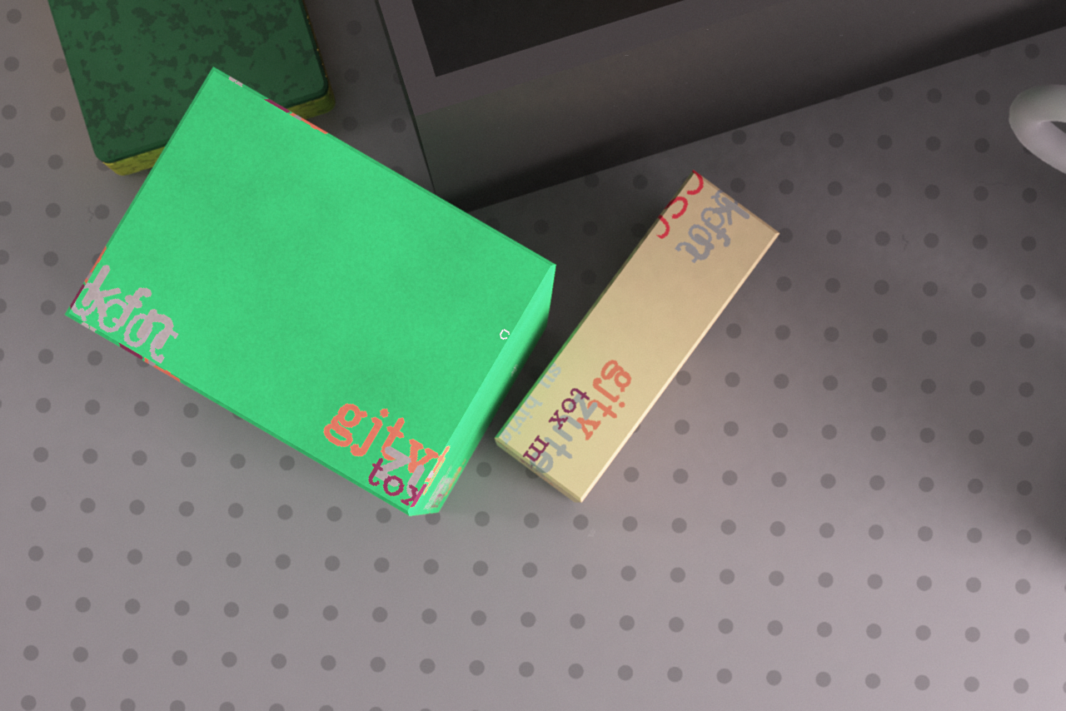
Query: distance from the box seen at x=635, y=337 to pixel x=134, y=146 in cm?
Result: 15.8 centimetres
Query: distance from pixel x=241, y=74 to pixel x=266, y=547 in cm?
Result: 13.9 centimetres
Query: distance from pixel x=908, y=70 to pixel x=786, y=645 in cm?
Result: 17.4 centimetres
